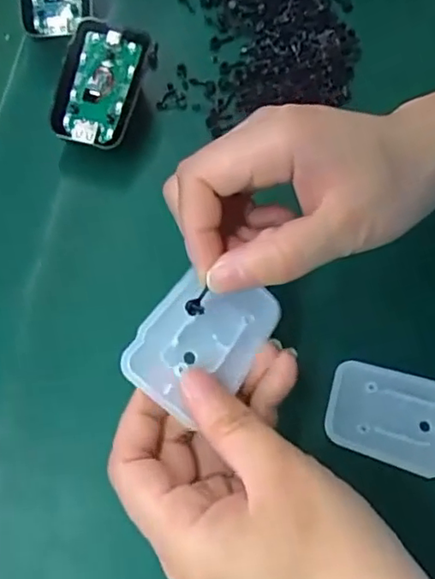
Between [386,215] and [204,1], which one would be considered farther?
[204,1]

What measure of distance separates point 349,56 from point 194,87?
10.1 centimetres

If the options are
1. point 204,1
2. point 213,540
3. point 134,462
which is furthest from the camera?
point 204,1

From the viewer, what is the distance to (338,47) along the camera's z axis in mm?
370

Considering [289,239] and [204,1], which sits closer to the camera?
[289,239]

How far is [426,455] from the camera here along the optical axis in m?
0.283

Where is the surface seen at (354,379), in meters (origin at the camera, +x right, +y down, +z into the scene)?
(0.067, 0.044, 0.297)

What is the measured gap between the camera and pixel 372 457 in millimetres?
283

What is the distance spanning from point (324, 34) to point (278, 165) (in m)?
0.200

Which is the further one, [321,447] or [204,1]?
[204,1]

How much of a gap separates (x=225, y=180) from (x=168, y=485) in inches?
4.33

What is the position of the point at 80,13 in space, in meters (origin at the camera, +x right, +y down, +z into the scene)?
(-0.083, -0.168, 0.350)

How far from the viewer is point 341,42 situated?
372 millimetres

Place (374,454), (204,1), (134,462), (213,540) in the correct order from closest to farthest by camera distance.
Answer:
(213,540) → (134,462) → (374,454) → (204,1)

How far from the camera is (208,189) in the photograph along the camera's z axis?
8.49 inches

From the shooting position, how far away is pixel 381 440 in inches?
11.26

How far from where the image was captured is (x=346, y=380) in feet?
0.974

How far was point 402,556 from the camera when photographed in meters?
0.191

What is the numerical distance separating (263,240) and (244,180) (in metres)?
0.023

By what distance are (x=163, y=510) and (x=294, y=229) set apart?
4.22 inches

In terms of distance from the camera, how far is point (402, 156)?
0.220 metres

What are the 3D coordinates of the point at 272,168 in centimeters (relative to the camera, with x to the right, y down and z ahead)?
(2.0, -4.4, 21.5)

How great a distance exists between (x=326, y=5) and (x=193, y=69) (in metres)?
0.103
